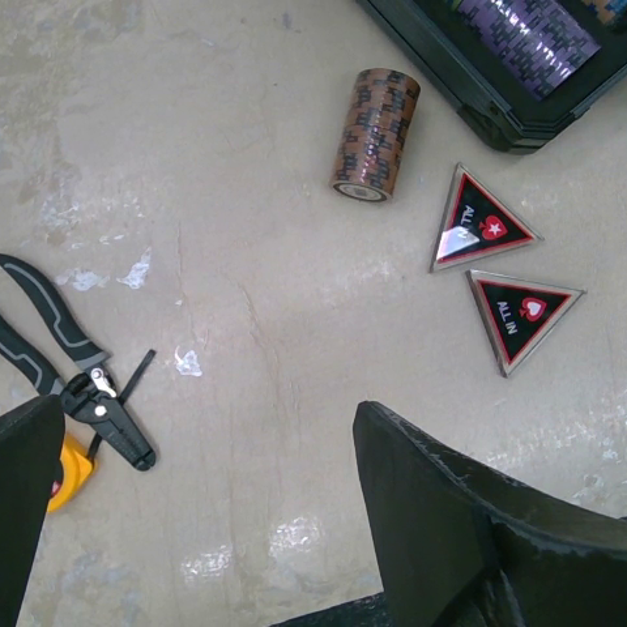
How far the fingers are from the triangular marker seen at (523, 306) (cm)? I'd put it at 27.2 cm.
How far the fingers are from the handle seen at (88, 355) (cm)? I'd put it at 24.3 cm.
